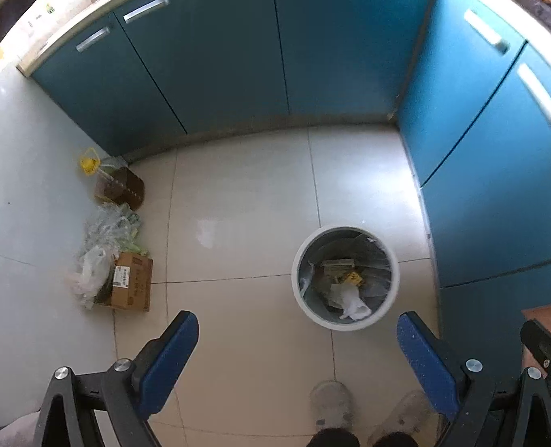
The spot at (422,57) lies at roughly 0.51 metres from the camera.
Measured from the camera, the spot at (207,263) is 0.84 metres away.
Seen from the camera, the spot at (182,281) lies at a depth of 0.83 metres.
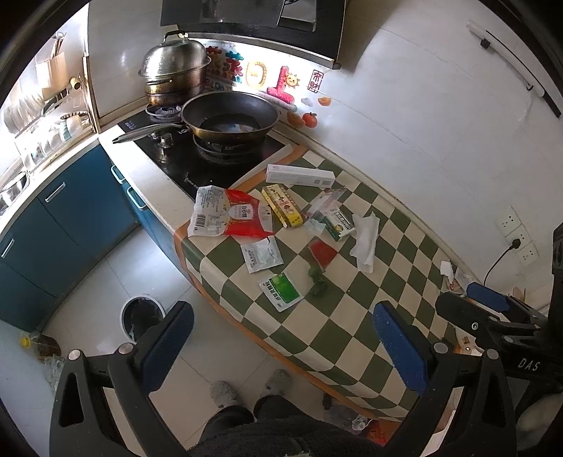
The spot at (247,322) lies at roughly 0.49 metres from the camera.
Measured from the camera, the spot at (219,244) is 0.49 metres away.
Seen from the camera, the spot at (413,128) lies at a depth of 0.48 metres.
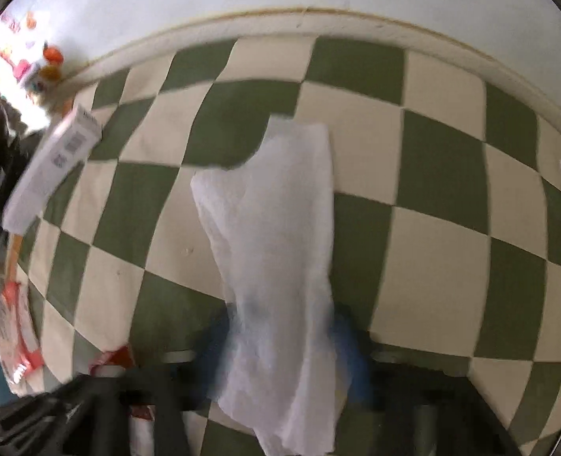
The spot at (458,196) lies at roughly 0.13 metres from the camera.
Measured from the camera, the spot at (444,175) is 0.14 metres away.
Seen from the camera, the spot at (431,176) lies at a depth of 0.14 metres.
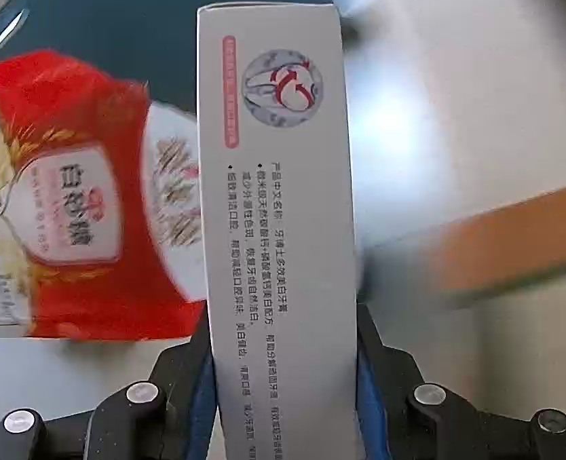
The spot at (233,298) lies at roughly 0.09 metres from the camera.
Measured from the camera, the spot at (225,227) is 0.09 metres away.
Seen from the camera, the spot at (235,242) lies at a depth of 0.09 metres.
